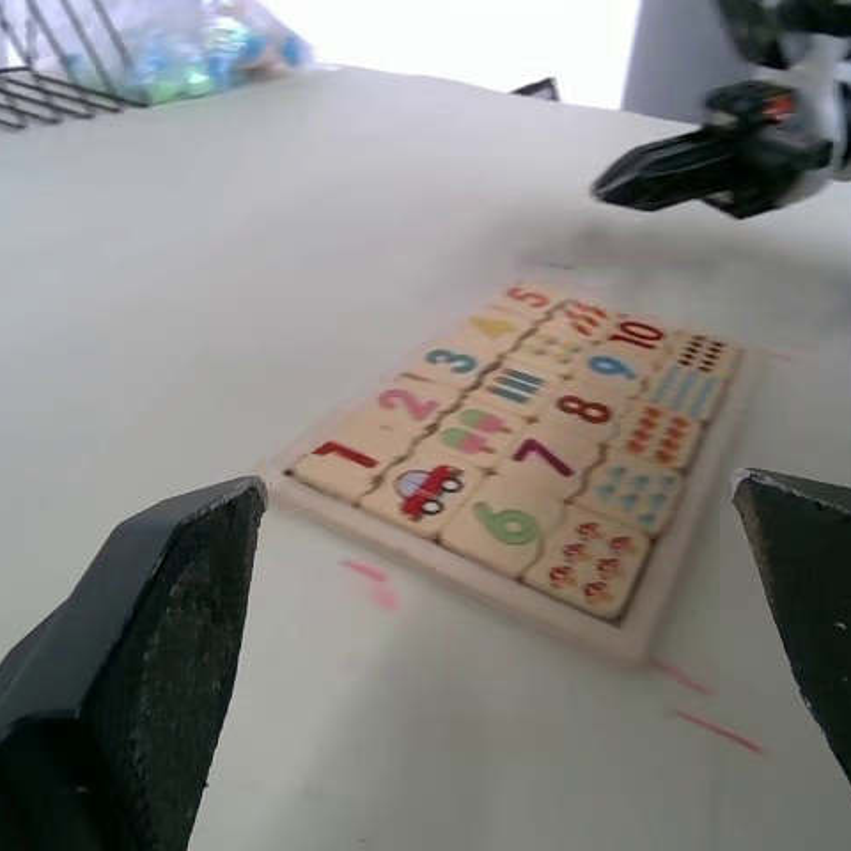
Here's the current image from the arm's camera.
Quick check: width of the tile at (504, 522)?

1.1 inches.

